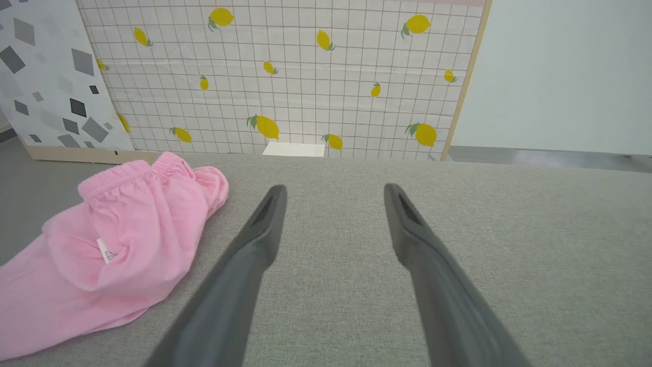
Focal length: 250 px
Operator: How far is pixel <302, 184> from where the picture was taken? Report lengths in millimeters.
Robot: 365 mm
Operator: How much distance separates the camera from pixel <339, 58>? Report lengths in millimeters.
Robot: 797 mm
Operator: What's the depth to pixel <537, 82>? Report lengths in millimeters.
Robot: 944 mm
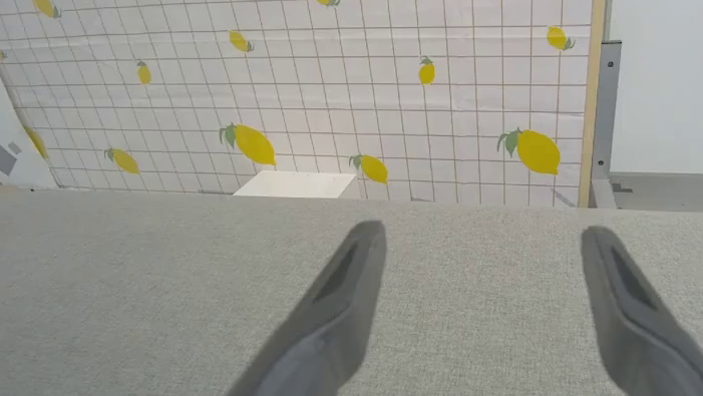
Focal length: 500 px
Operator: How far is pixel <314, 326> from where the picture was taken? Report lengths in millimeters.
Robot: 90 mm
Operator: How much distance separates the camera from pixel <220, 349>? Report lengths in millimeters.
Robot: 325 mm
Operator: What's the depth to pixel <240, 28>? Report lengths in millimeters.
Robot: 987 mm
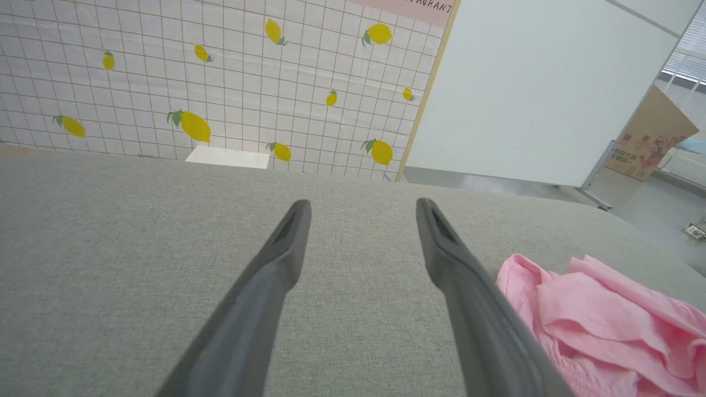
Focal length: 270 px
Operator: How far is pixel <133, 69> from where the picture was taken? Report lengths in millimeters.
Robot: 695 mm
Operator: How much distance separates the camera from pixel <143, 367>? Report lengths in millimeters.
Robot: 153 mm
Operator: What's the depth to pixel <498, 224>? Report lengths in millimeters.
Robot: 377 mm
